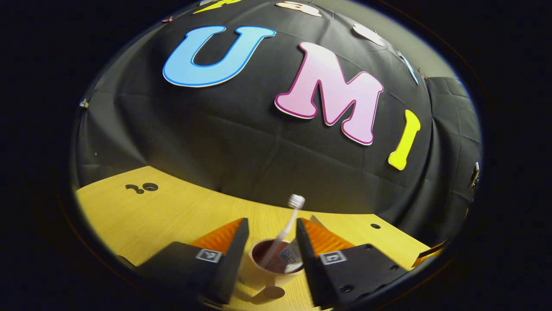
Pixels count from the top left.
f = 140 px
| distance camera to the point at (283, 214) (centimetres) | 41.7 |
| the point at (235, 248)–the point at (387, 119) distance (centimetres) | 58.3 |
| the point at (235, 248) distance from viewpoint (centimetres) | 8.2 |
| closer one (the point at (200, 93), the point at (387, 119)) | point at (200, 93) |
